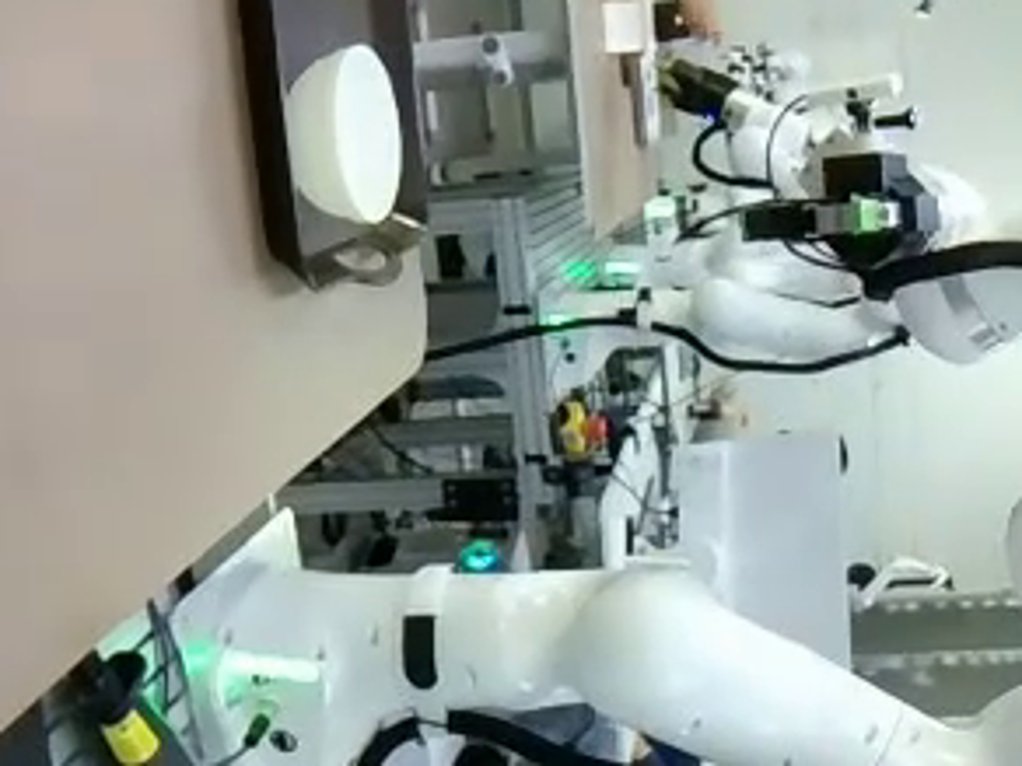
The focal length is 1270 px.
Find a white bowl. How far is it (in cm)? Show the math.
Location: (341, 110)
Opposite edges: (344, 50), (344, 218)
Size in the image = 218 − 50 = 168 px
Physical size ≈ 10.7 cm
Depth = focal length × physical size / size in the image = 1270 × 10.7 / 168 = 80.9 cm
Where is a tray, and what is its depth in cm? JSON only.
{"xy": [295, 12], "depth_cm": 77.6}
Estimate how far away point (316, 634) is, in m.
1.006
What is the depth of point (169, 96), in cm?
65.6
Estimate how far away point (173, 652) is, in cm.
92.9
